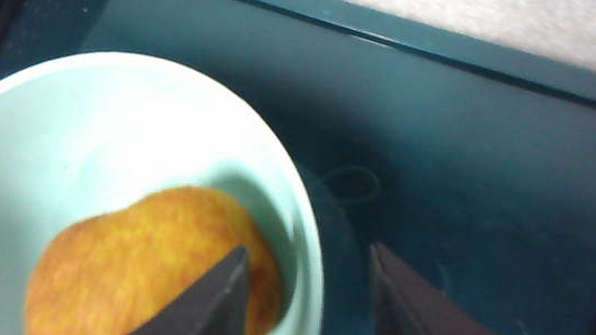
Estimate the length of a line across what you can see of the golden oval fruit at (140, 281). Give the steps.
Actual span ≈ 7.0 cm
Edge pixels: (26, 298), (276, 262)
Span in pixels = √((276 − 26)² + (298 − 262)²) = 253 px
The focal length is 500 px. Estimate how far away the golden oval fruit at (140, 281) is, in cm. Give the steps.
Distance = focal length × actual span ÷ span in pixels = 500 × 7.0 ÷ 253 = 13.8 cm
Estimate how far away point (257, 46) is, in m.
0.189
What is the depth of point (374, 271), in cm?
11.3
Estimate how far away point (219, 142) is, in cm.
15.3
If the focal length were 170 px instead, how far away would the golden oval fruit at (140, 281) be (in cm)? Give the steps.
Distance = focal length × actual span ÷ span in pixels = 170 × 7.0 ÷ 253 = 4.7 cm
